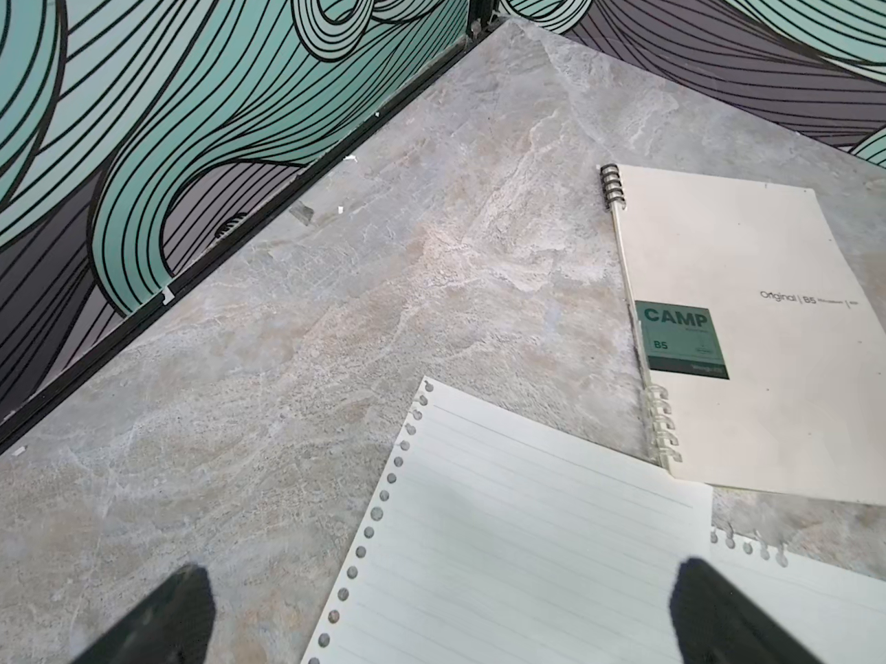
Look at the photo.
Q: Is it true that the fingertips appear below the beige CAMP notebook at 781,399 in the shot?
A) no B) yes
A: B)
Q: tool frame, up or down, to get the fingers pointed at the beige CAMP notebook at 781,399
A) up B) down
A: B)
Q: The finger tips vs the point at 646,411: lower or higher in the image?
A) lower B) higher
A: A)
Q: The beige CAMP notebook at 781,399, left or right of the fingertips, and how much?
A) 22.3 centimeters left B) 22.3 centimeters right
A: B)
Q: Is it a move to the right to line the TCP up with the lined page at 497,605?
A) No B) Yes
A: B)
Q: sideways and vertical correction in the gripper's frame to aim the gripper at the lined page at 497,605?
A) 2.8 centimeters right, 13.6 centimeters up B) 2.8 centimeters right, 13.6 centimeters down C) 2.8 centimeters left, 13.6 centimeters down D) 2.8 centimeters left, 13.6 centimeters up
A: B)
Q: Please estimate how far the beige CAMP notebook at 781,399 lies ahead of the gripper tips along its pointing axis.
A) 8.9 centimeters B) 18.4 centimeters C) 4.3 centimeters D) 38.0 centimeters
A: B)
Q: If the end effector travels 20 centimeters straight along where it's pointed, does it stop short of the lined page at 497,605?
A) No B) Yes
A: A)
